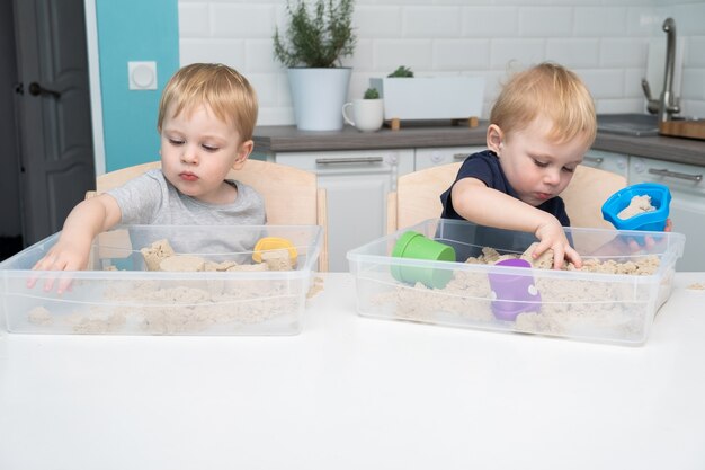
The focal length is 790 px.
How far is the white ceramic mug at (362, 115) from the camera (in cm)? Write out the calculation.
Edge pixels: (342, 114), (383, 114)
Actual size ≈ 14.6 cm
Size in pixels = 383 − 342 = 41 px
Depth = focal length × actual size ÷ size in pixels = 790 × 14.6 ÷ 41 = 281.3 cm
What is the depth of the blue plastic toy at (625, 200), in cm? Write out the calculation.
Edge pixels: (601, 207), (669, 207)
Actual size ≈ 10.8 cm
Size in pixels = 669 − 601 = 68 px
Depth = focal length × actual size ÷ size in pixels = 790 × 10.8 ÷ 68 = 125.5 cm
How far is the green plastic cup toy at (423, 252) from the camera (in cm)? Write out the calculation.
Edge pixels: (391, 256), (456, 256)
Actual size ≈ 8.6 cm
Size in pixels = 456 − 391 = 65 px
Depth = focal length × actual size ÷ size in pixels = 790 × 8.6 ÷ 65 = 104.5 cm
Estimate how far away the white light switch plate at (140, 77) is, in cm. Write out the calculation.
Edge pixels: (127, 75), (157, 75)
Actual size ≈ 10.5 cm
Size in pixels = 157 − 127 = 30 px
Depth = focal length × actual size ÷ size in pixels = 790 × 10.5 ÷ 30 = 276.5 cm
